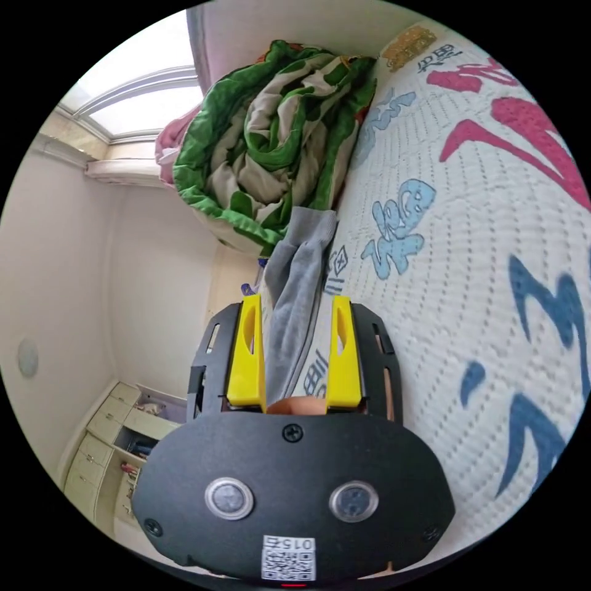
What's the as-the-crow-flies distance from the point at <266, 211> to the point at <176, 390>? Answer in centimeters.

508.4cm

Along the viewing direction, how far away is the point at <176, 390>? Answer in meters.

3.656m

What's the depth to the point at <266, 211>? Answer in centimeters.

42.8cm

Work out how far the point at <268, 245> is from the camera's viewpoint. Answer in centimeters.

42.0cm

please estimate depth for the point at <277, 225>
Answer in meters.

0.442m

